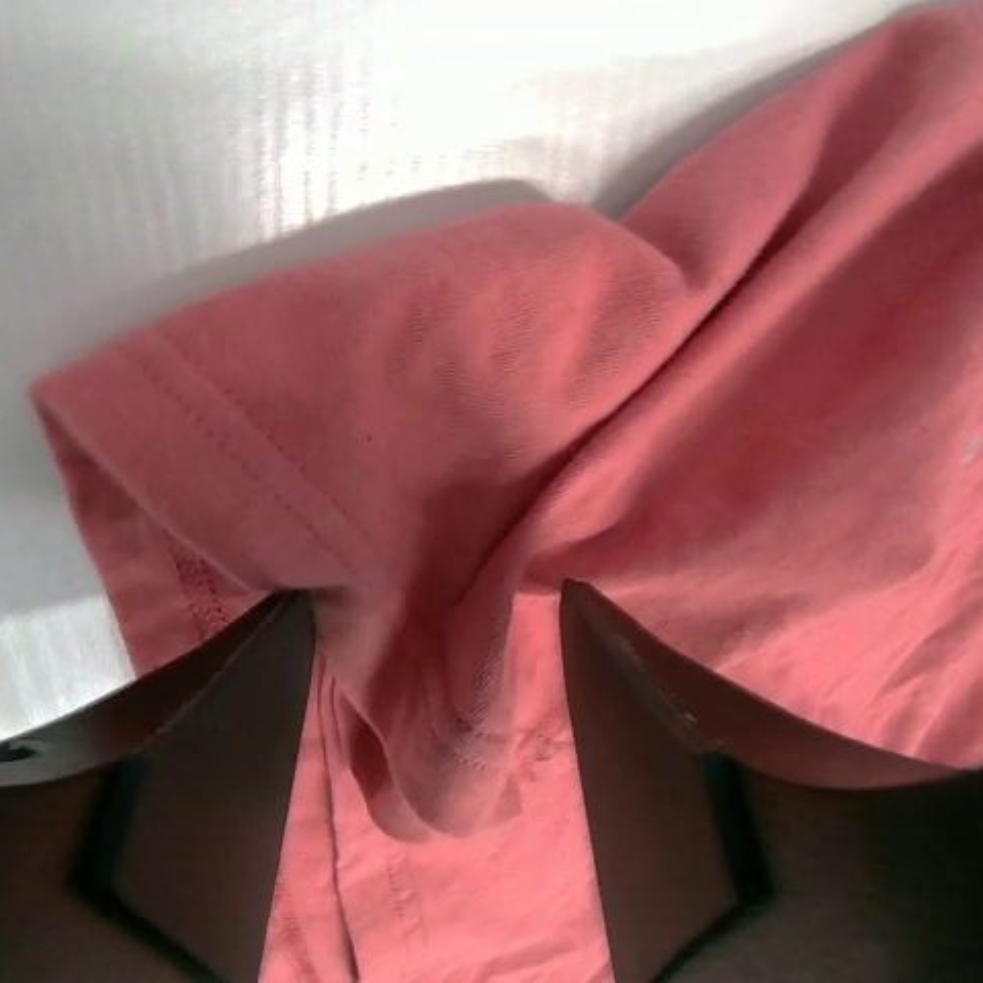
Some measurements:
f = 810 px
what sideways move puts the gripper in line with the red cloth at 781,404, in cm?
right 7.7

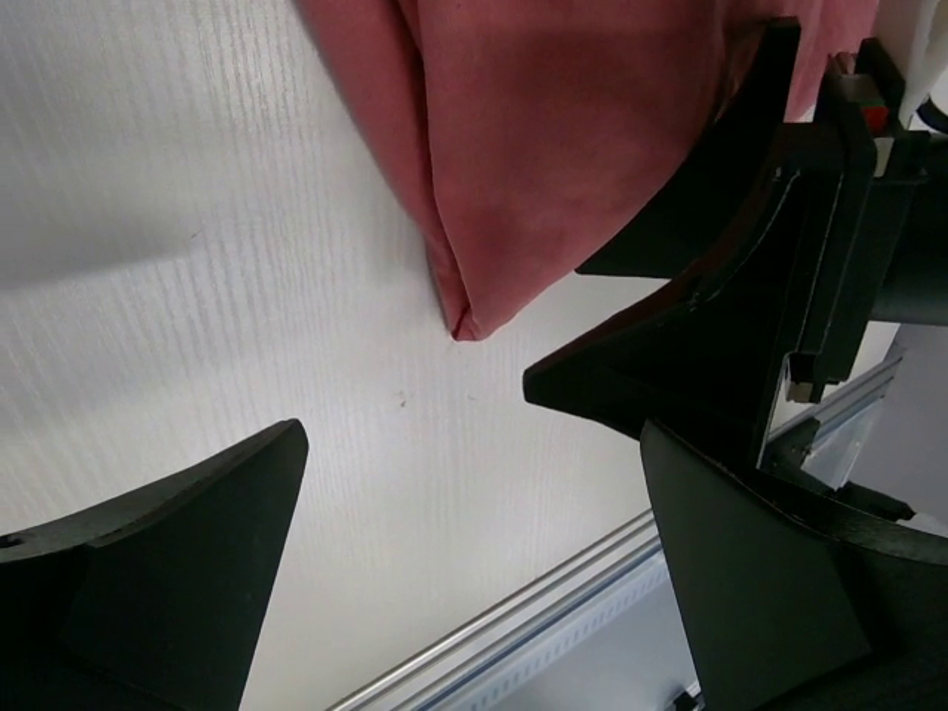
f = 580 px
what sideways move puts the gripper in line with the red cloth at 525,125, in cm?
right 2.3

